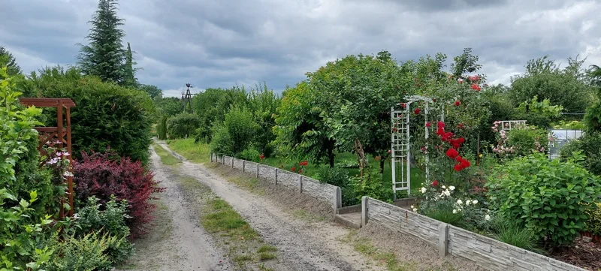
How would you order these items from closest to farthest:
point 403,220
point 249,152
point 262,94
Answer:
1. point 403,220
2. point 249,152
3. point 262,94

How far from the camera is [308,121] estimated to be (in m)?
9.98

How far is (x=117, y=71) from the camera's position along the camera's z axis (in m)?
13.8

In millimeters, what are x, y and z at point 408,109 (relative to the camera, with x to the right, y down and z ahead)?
(2228, -543, 7332)

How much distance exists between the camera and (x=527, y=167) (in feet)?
14.3

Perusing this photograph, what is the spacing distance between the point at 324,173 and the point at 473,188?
305 centimetres

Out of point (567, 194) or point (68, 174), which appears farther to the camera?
point (68, 174)

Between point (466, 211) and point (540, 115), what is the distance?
1172 centimetres

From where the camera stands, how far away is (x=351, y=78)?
8508 millimetres

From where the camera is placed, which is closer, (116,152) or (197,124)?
(116,152)

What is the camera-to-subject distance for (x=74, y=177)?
18.7ft

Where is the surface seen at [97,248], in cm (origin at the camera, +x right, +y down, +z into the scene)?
(-242, 134, 422)

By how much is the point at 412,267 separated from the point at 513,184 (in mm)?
1611

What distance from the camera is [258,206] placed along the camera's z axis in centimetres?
855

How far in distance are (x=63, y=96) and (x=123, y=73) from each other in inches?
273

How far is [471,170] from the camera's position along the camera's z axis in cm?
602

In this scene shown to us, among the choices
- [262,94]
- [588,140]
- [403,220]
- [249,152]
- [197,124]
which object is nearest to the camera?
[403,220]

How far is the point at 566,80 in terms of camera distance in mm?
21562

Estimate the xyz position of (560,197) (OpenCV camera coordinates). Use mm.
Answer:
(2824, 677, 3850)

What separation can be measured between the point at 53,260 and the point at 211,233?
293 centimetres

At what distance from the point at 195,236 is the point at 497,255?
4.70 metres

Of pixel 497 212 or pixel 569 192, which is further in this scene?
pixel 497 212

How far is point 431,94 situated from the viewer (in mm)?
7188
